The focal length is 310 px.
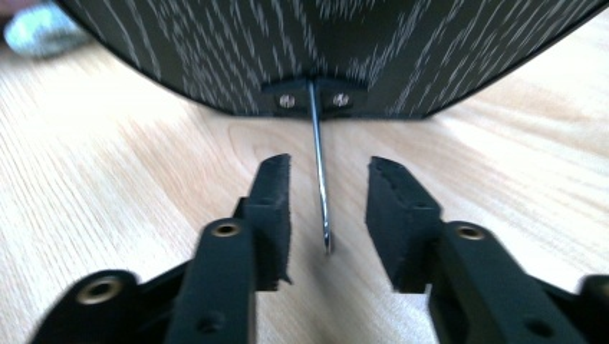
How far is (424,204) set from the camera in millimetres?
75

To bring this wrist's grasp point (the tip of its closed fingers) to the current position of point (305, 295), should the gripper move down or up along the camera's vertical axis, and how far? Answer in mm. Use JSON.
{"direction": "down", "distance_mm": 37}

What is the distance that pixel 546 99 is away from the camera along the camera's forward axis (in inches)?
6.45

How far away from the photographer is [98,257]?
0.418 feet

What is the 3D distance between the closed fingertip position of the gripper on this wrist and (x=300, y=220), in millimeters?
25

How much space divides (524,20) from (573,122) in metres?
0.088

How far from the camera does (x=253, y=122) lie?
6.53 inches

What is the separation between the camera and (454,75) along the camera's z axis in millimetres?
126

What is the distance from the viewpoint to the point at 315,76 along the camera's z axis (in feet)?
0.406

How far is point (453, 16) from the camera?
0.321 ft

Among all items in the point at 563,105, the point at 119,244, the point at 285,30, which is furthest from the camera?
the point at 563,105

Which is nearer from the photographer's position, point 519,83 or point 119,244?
point 119,244

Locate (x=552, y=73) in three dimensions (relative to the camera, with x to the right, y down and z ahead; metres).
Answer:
(0.141, -0.056, 0.175)

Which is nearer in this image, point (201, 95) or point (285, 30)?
point (285, 30)

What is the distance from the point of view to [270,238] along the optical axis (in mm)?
77

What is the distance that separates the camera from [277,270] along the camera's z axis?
0.264ft

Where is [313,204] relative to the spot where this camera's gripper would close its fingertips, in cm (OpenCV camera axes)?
(-0.4, 0.5, 2.4)

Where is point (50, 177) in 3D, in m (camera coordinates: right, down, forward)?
(-0.124, 0.002, 0.152)

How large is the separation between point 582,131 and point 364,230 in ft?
0.400

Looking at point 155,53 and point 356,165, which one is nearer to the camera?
point 155,53

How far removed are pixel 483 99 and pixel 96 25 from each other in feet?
0.583

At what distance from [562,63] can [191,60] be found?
20.3 cm

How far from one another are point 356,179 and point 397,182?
0.056 m

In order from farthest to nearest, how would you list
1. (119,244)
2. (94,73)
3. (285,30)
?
(94,73)
(119,244)
(285,30)

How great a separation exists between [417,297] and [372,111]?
87 mm

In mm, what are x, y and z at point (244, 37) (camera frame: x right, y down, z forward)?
(-21, -48, 110)

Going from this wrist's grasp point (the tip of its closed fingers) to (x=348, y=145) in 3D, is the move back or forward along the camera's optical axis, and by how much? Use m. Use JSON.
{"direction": "forward", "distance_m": 0.041}
